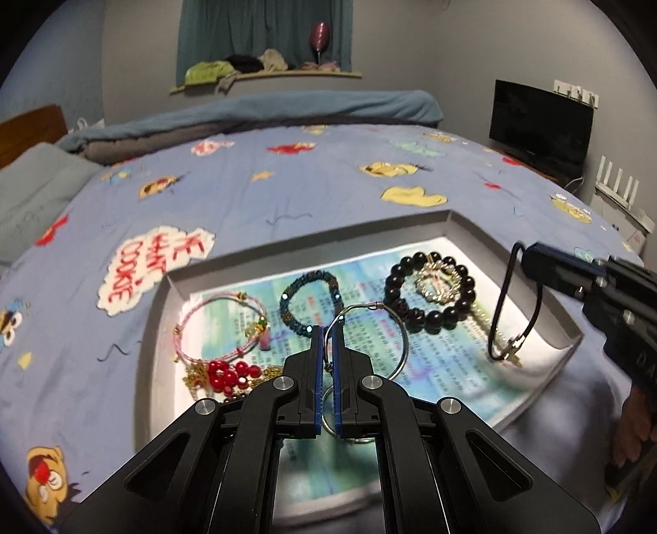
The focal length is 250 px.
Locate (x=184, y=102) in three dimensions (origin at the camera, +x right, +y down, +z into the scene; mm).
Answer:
(-1161, -1371, 1461)

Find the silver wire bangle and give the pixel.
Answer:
(365, 337)

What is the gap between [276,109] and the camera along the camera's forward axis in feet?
2.814

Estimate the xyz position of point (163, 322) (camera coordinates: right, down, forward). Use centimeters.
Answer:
(-12.9, 4.0, 16.5)

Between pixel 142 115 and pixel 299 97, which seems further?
pixel 142 115

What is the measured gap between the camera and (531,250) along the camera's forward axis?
0.336 ft

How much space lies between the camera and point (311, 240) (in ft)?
0.719

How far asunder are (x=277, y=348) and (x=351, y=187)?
0.293 meters

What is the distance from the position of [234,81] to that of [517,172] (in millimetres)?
2052

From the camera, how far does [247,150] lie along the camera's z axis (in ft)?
1.974

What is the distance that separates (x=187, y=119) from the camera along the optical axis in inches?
29.52

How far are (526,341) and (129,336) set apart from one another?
13.21 inches

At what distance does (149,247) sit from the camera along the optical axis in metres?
0.260

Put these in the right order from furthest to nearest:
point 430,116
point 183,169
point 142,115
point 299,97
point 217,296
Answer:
point 142,115
point 430,116
point 299,97
point 183,169
point 217,296

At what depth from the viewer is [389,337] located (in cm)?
17.4

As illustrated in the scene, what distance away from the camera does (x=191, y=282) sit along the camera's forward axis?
20.0 cm

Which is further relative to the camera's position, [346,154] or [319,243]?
[346,154]

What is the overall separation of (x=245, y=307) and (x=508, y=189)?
21.10 inches

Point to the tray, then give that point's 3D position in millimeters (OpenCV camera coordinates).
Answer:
[469, 228], at (146, -44, 229)
